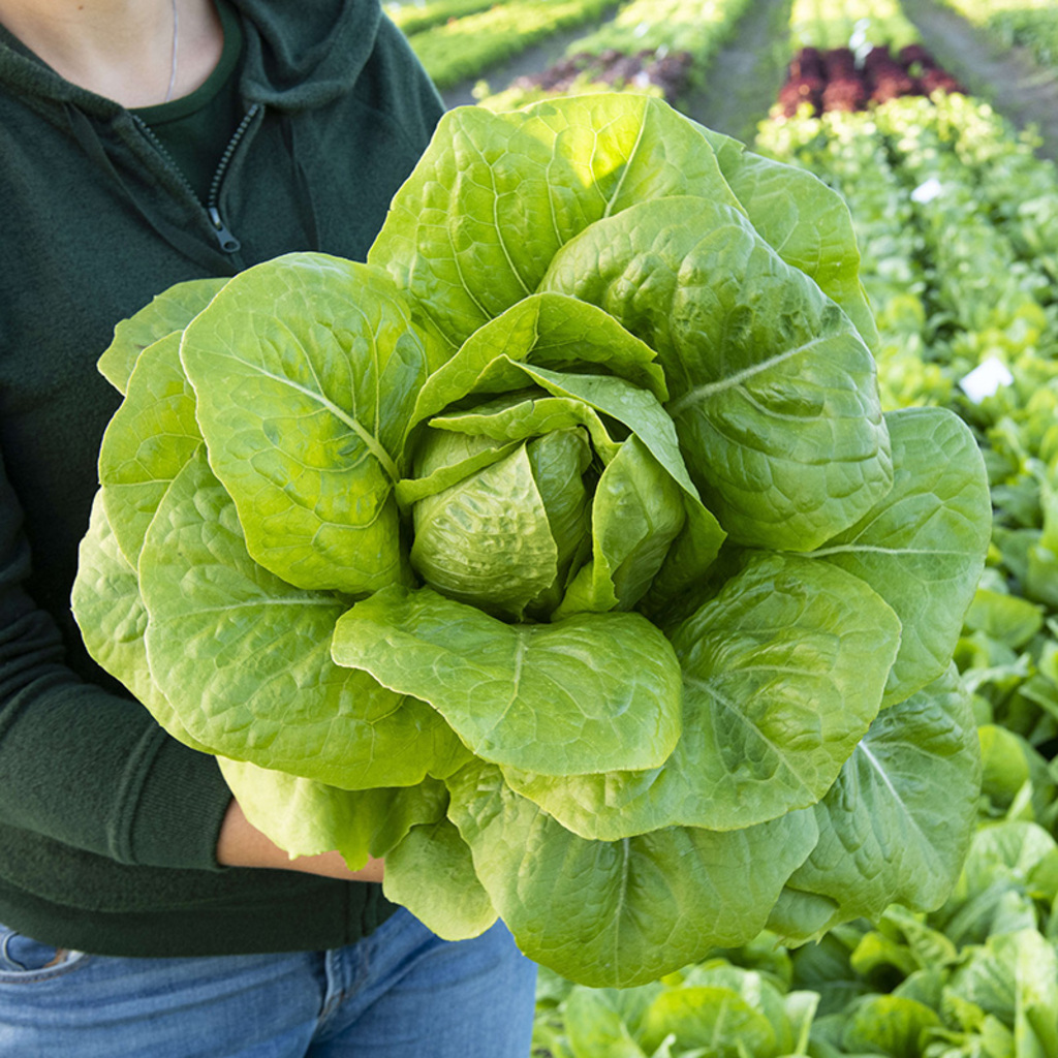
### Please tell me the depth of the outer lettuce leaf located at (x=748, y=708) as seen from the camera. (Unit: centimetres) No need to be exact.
58cm.

